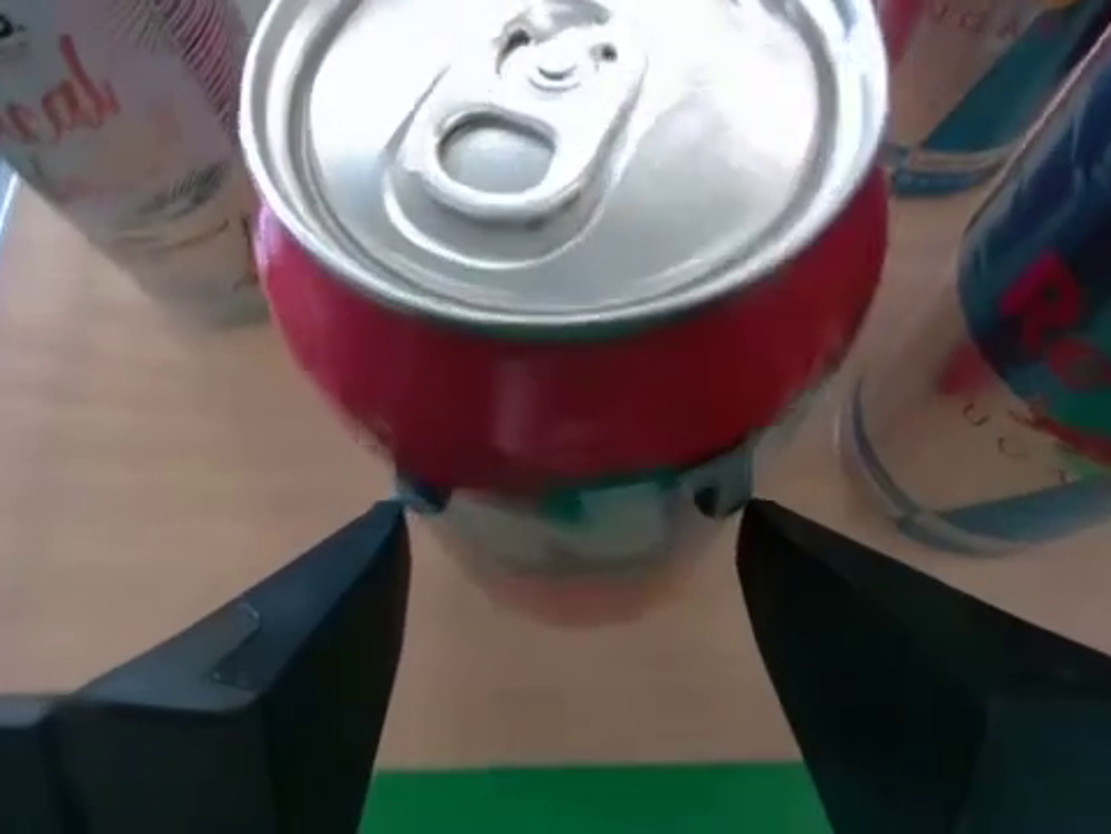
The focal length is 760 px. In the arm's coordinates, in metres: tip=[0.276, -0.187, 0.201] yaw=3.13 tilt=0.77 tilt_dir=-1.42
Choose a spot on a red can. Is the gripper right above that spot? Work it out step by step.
Red can: at (572, 276)
Going straight down, the gripper lands at: (595, 546)
Error right in the image ~ 0.003 m
Error up in the image ~ 0.006 m
Image right, in the arm's axes = (cos(yaw), sin(yaw)) = (cos(3.13), sin(3.13)) = (-1.000, 0.012)
Image up, in the arm's axes = (-sin(yaw), cos(yaw)) = (-0.012, -1.000)
Move = error right * image right + error up * image up = 0.003 * (-1.000, 0.012) + 0.006 * (-0.012, -1.000) = (-0.003, -0.006) m
Target = tip + move = (0.276, -0.187) + (-0.003, -0.006) = (0.273, -0.193) m
Distance to move = sqrt((-0.003)**2 + (-0.006)**2) = 0.007 m
Lined up (within 0.02 m)? 0.007 < 0.02, so yes
